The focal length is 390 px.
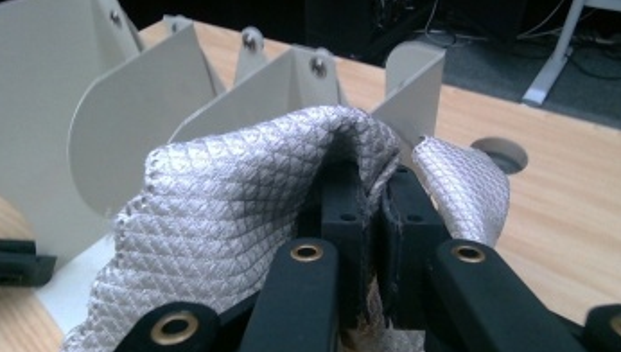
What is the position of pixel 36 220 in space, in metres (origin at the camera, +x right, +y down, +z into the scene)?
(-0.188, 0.030, 0.277)

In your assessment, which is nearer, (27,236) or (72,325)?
(72,325)

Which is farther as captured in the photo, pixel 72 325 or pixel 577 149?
pixel 577 149

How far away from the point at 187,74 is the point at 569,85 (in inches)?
63.63

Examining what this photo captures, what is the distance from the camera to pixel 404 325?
7.8 cm

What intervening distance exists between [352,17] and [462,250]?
1.56 m

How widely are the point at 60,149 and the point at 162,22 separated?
424mm

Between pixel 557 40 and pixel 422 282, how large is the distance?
6.430ft

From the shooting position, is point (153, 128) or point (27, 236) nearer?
point (153, 128)

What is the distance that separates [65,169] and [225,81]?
234 mm

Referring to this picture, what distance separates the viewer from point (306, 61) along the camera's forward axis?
0.626ft

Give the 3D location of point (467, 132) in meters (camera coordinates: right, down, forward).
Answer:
(0.148, -0.042, 0.360)

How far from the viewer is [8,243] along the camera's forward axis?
0.936 feet

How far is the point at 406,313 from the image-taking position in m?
0.08

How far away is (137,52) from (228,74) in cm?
23.9

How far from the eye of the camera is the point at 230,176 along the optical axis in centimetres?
8.5

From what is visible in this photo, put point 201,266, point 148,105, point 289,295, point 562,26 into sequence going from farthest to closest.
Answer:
point 562,26, point 148,105, point 201,266, point 289,295

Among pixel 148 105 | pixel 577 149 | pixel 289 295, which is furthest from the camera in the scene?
pixel 577 149

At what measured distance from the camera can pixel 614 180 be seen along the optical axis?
11.74 inches

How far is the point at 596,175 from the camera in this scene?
30.5cm

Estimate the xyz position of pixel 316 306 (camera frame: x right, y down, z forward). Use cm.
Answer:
(0.1, 1.9, 5.8)

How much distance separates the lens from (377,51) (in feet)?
5.42

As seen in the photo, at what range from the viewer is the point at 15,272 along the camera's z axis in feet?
0.90
